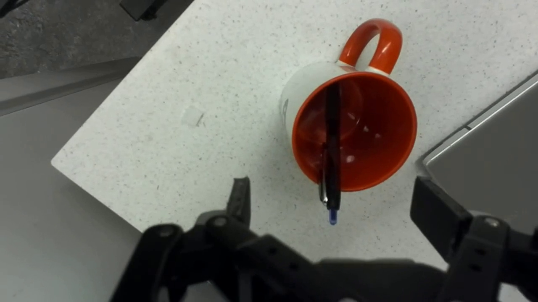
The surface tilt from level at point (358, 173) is 89 degrees.
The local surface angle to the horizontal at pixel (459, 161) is 2 degrees.
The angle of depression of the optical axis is 71 degrees.
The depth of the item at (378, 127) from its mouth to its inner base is 8.4 centimeters.
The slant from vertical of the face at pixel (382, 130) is 5 degrees.
